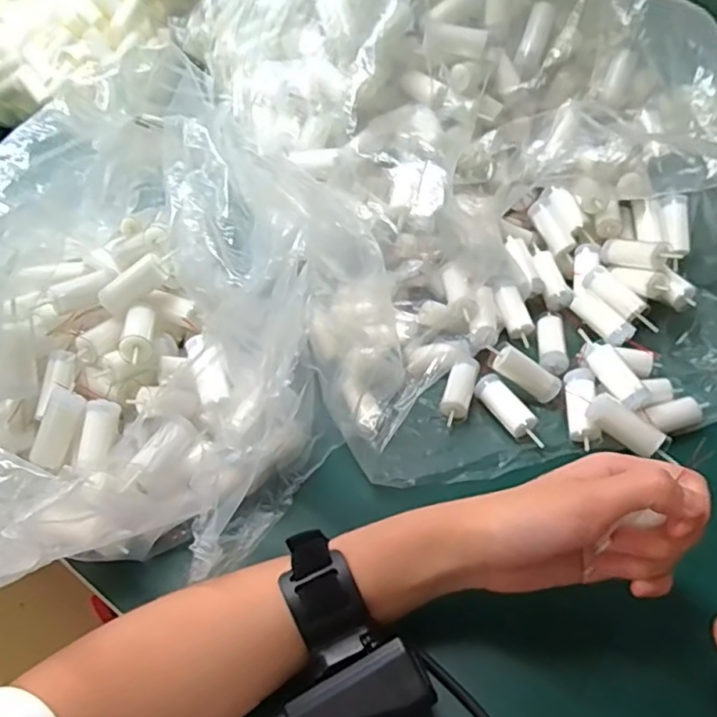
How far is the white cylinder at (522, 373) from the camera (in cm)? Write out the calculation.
Endpoints: (495, 353), (556, 396)
Physical size ≈ 5.5 cm
Size in pixels = √((556 − 495)² + (396 − 353)²) = 75 px
Focal length ≈ 610 px
Depth = focal length × physical size ÷ size in pixels = 610 × 5.5 ÷ 75 = 44.7 cm
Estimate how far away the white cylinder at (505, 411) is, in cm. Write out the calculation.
Endpoints: (480, 378), (543, 448)
Physical size ≈ 6.7 cm
Size in pixels = √((543 − 480)² + (448 − 378)²) = 94 px
Depth = focal length × physical size ÷ size in pixels = 610 × 6.7 ÷ 94 = 43.5 cm
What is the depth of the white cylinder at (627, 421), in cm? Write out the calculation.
Endpoints: (588, 405), (661, 455)
Physical size ≈ 5.7 cm
Size in pixels = √((661 − 588)² + (455 − 405)²) = 88 px
Depth = focal length × physical size ÷ size in pixels = 610 × 5.7 ÷ 88 = 39.5 cm
